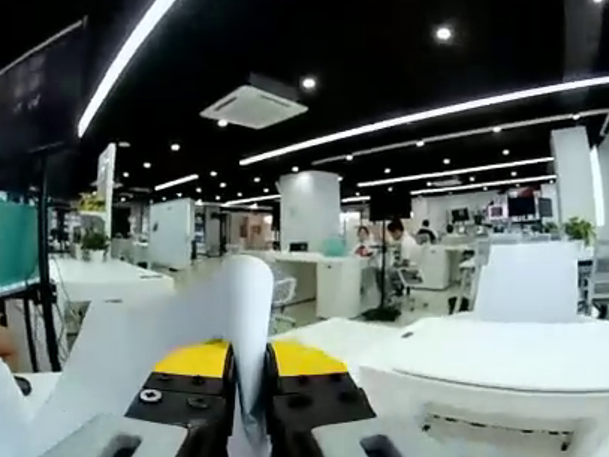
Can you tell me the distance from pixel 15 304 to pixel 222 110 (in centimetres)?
289.1

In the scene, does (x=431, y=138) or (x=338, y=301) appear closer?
(x=338, y=301)

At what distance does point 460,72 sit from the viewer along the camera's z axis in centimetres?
310.6

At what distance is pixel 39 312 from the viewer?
1.25 m

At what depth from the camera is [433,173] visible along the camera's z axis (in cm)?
569.8

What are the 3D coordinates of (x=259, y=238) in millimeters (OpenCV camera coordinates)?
(-774, 184, 5430)

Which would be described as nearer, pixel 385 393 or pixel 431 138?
pixel 385 393

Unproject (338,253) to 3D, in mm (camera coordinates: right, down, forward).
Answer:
(482, 355, 4366)

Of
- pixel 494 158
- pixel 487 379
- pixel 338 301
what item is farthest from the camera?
pixel 494 158

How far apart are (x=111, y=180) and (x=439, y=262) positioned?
478.2cm

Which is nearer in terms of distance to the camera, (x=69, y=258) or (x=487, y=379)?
(x=487, y=379)

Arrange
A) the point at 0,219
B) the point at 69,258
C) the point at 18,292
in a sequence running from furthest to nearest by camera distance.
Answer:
the point at 69,258 > the point at 18,292 > the point at 0,219

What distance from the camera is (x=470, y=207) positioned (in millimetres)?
5642

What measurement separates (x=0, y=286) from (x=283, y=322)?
3174mm

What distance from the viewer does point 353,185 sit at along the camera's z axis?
599.8 cm

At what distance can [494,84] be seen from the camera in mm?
3275

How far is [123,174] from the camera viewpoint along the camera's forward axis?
15.471ft

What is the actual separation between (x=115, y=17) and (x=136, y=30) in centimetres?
49.4

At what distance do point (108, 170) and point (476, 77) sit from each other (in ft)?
15.01

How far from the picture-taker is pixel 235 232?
17.715ft

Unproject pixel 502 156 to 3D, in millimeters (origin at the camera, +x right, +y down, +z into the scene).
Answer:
(4106, -1314, 5410)

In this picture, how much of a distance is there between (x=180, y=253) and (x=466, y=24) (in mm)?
3408

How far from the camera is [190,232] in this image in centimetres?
243.0
